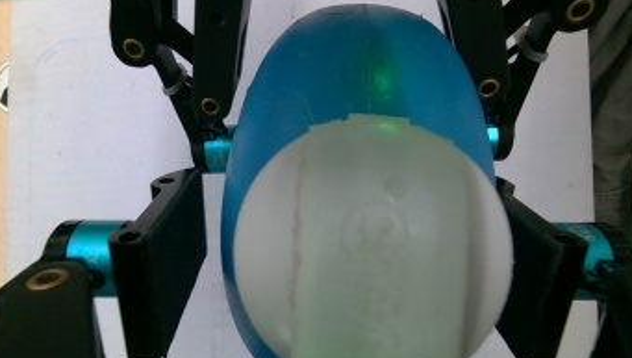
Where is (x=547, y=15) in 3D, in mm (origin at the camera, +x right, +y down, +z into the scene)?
(60, -43, 109)

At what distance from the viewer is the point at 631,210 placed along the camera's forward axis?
0.368m

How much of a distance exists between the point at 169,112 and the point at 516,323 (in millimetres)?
322

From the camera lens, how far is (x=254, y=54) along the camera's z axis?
1.134 ft

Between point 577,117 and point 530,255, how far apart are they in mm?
307

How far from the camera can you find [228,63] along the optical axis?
0.113 m

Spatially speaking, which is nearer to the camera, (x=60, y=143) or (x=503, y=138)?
(x=503, y=138)

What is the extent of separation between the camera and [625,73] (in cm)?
36.8

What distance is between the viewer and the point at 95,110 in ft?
1.141

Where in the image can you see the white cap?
(367, 262)

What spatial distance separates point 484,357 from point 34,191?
40.9cm

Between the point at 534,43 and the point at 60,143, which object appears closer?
the point at 534,43

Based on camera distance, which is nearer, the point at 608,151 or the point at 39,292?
the point at 39,292

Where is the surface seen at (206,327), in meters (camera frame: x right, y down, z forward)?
(-0.092, 0.125, 0.330)

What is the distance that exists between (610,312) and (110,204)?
357 mm

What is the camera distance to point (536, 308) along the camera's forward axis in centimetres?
8.1

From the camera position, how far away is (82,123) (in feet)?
1.140

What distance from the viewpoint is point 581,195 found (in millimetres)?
329
